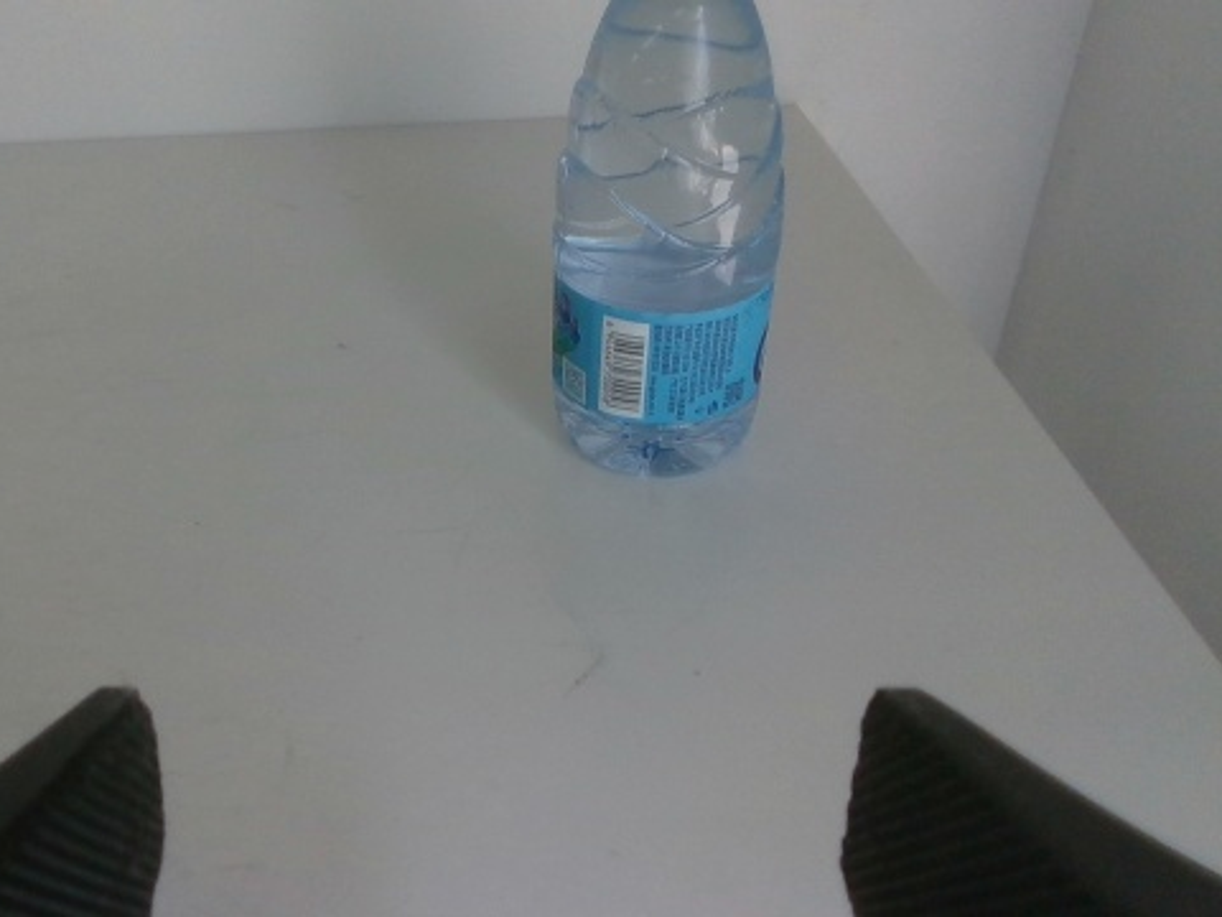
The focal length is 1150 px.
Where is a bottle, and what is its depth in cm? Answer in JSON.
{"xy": [670, 156], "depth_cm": 30.7}
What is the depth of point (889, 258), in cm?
48.5
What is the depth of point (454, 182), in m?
0.56
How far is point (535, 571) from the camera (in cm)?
33.8
